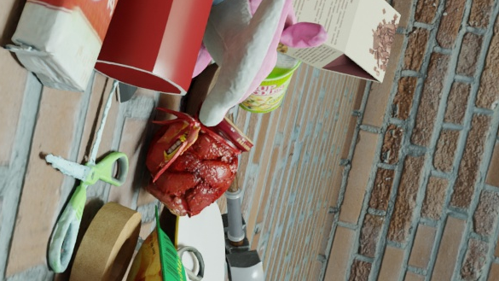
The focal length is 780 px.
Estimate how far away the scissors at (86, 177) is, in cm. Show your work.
Edges: (115, 80), (55, 272)
Actual span parallel to the image plane ≈ 17.0 cm
Span in the image = sqrt((115 - 55)^2 + (272 - 80)^2) = 201 px
Distance from the camera = focal length * actual span / span in the image = 780 * 17.0 / 201 = 66.0 cm
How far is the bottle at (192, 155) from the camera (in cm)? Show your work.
Edges: (180, 111), (180, 216)
Actual span parallel to the image plane ≈ 10.6 cm
Span in the image = 216 - 111 = 105 px
Distance from the camera = focal length * actual span / span in the image = 780 * 10.6 / 105 = 78.7 cm
